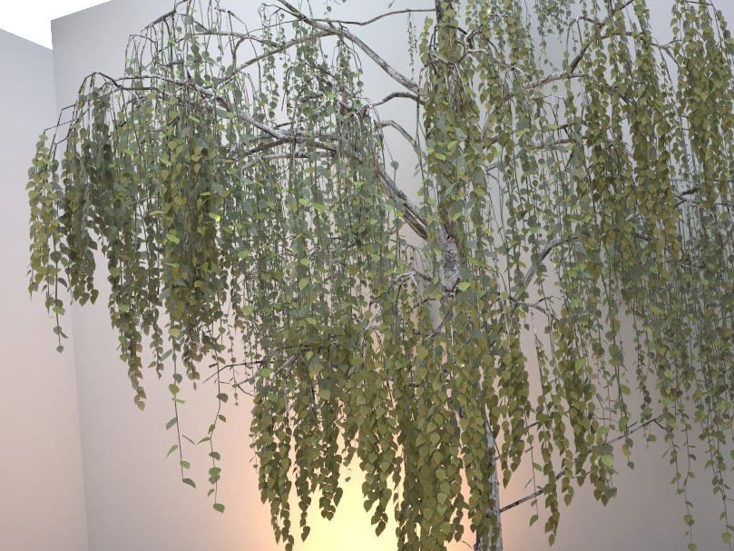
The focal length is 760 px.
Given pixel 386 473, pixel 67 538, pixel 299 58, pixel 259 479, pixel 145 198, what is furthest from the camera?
pixel 67 538

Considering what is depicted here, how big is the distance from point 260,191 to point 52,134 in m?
2.05

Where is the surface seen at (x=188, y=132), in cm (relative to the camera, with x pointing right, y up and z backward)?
(-39, 32, -196)

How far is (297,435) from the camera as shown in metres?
2.07

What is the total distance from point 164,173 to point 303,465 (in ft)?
2.48

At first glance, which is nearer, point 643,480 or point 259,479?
point 259,479

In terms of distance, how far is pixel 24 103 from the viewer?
4443mm

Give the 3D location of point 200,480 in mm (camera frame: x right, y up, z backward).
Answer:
(-737, -967, -3880)

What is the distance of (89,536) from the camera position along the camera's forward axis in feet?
13.8

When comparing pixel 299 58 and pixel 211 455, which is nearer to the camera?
pixel 211 455

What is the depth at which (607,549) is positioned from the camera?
282 cm

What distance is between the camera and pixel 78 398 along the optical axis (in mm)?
4316

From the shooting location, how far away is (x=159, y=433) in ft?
13.2

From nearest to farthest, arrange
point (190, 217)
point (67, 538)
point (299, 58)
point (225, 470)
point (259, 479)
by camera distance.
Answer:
1. point (259, 479)
2. point (190, 217)
3. point (299, 58)
4. point (225, 470)
5. point (67, 538)

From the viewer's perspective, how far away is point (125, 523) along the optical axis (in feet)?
13.4

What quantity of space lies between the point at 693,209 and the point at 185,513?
272 centimetres

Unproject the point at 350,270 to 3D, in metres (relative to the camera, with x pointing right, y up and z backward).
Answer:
(-0.03, 0.01, -1.83)

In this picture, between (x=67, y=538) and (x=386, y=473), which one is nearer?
(x=386, y=473)

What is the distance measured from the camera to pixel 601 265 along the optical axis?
1.92m

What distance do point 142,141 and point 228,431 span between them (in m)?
1.77

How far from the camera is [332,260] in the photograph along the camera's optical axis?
9.12 feet

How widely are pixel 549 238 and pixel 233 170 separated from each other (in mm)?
844

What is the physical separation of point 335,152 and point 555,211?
102cm
